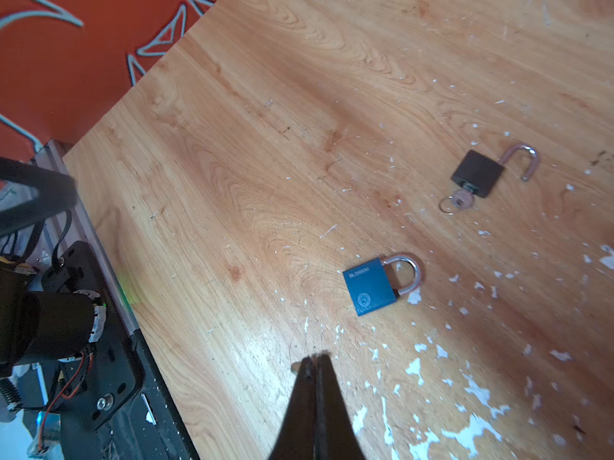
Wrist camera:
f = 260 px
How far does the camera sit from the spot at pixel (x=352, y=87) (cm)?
29.0 centimetres
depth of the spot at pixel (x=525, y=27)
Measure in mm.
248 millimetres
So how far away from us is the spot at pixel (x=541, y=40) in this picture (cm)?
24.0 centimetres
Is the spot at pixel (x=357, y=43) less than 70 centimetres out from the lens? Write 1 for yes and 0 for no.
1
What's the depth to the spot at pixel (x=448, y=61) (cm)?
26.3 centimetres
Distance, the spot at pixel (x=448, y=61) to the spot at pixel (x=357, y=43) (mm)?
106 millimetres
